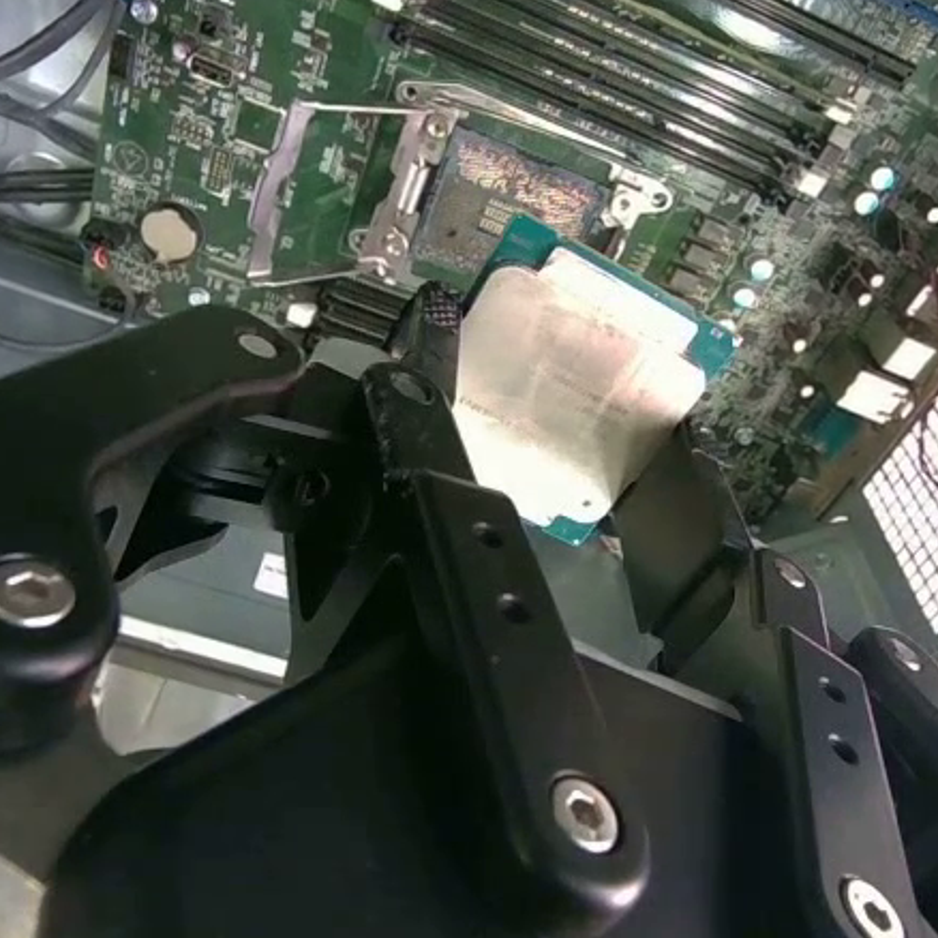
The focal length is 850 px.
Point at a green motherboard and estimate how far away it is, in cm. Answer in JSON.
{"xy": [757, 116], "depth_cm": 28.2}
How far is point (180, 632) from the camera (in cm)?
22.2
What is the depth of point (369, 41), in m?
0.27
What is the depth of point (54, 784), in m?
0.06
